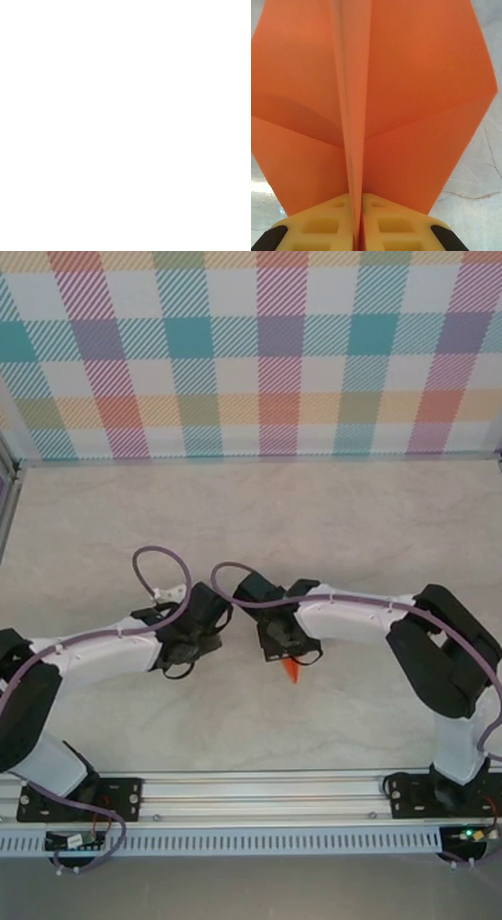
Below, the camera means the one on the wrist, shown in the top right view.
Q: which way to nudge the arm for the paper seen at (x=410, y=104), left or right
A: Right
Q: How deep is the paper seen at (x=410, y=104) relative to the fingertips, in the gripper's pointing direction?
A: 1.2 centimeters
